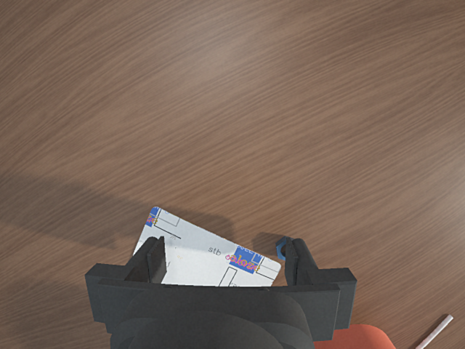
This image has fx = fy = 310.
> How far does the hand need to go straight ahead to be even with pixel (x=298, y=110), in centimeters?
2 centimeters.
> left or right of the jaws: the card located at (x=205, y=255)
Left.
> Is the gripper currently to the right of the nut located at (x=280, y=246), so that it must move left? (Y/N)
N.
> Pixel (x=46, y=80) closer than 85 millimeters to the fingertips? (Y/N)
N.
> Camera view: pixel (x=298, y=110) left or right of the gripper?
Right.
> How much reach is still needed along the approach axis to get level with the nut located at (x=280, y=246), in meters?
0.01 meters.
